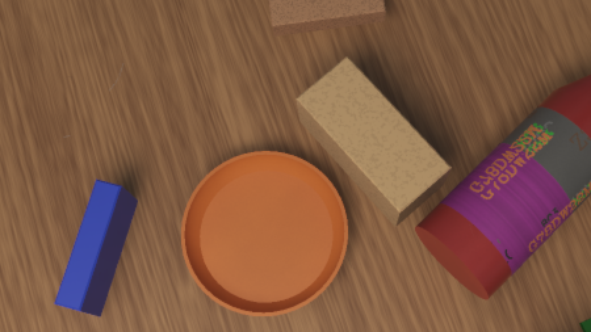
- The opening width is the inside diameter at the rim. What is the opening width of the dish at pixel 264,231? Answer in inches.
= 2.9
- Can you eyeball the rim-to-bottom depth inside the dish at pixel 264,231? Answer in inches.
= 0.4
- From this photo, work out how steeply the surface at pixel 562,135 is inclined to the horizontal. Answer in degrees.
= 11
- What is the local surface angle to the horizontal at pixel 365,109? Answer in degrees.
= 0
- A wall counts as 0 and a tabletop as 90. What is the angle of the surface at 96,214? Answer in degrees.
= 90
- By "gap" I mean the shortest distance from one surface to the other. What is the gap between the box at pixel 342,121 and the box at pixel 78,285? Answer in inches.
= 3.4
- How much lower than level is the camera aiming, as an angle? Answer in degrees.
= 76
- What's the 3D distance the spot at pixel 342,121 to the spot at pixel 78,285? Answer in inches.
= 5.3
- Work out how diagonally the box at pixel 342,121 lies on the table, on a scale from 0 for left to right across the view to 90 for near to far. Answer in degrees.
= 49
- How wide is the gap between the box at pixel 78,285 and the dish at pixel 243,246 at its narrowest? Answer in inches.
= 1.0
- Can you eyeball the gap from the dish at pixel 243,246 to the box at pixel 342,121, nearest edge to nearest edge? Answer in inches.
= 0.4
